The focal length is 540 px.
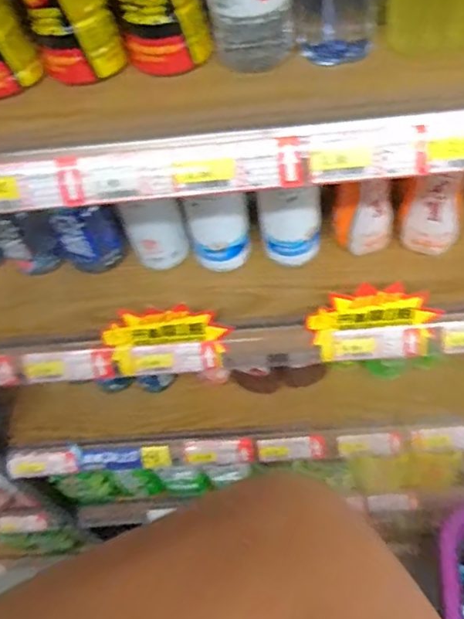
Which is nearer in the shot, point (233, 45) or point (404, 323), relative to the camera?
point (233, 45)

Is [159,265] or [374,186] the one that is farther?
[159,265]

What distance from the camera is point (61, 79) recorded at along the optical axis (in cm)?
43.9

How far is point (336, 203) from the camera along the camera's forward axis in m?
0.590

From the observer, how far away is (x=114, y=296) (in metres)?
0.699

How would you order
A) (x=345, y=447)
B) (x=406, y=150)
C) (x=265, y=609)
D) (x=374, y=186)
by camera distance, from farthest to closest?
(x=345, y=447), (x=374, y=186), (x=406, y=150), (x=265, y=609)

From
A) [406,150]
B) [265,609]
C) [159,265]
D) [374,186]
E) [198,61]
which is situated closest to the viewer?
[265,609]

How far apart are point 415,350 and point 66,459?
0.555m

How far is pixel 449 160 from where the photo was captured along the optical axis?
0.366 meters

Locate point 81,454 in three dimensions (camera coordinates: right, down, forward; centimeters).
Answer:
(-22.1, 20.5, 88.6)

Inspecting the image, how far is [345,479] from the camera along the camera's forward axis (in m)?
1.050

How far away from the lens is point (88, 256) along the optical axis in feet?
2.130

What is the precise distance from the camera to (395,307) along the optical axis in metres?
0.570

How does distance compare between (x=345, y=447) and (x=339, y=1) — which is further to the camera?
(x=345, y=447)

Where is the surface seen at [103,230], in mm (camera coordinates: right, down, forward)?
(-147, -95, 632)

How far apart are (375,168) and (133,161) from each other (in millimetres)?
178

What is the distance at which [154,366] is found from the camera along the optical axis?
634mm

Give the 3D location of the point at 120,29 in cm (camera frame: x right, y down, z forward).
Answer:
(-9.3, -23.1, 41.7)

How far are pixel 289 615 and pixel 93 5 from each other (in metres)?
0.407

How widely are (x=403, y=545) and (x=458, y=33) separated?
116.3cm

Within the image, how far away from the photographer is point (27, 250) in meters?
0.650

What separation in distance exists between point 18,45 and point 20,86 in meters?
0.033

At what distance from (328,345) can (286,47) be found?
318mm
